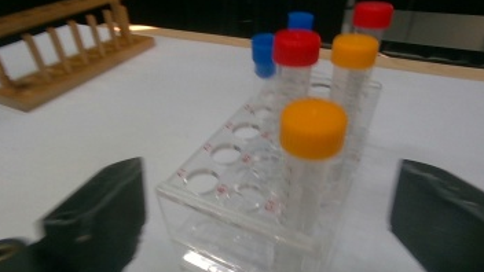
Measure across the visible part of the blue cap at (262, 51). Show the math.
Physical size ≈ 2.3 cm
Endpoints: (262, 33), (264, 77)
Size in pixels = √((264 − 262)² + (77 − 33)²) = 44 px
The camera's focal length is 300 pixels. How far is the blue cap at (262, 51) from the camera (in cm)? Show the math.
Distance = focal length × physical size / size in pixels = 300 × 2.3 / 44 = 15.7 cm
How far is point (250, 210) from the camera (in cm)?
13.4
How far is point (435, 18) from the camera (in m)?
1.387
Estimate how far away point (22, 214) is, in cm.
22.8
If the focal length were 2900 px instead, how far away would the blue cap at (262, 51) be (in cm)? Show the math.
Distance = focal length × physical size / size in pixels = 2900 × 2.3 / 44 = 151.6 cm
